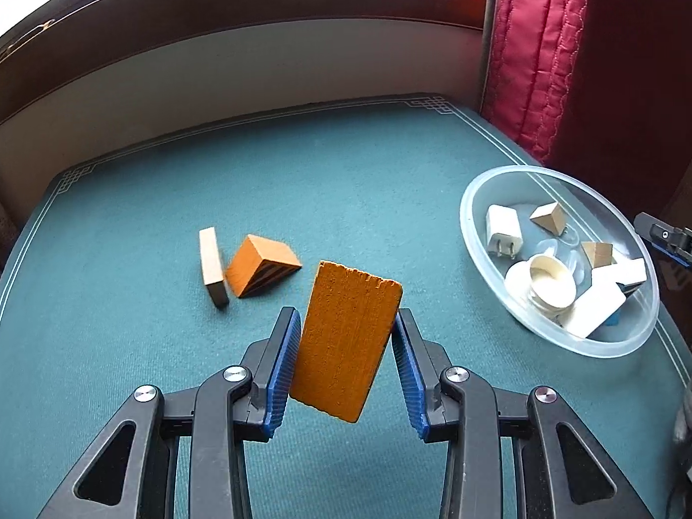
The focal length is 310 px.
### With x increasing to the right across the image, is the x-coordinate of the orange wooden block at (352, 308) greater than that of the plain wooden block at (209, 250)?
yes

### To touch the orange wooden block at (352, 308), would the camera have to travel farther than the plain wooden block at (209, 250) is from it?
no

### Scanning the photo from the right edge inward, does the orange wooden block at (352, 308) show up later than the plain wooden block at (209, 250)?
no

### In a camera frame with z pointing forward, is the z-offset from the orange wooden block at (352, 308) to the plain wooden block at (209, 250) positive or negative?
positive

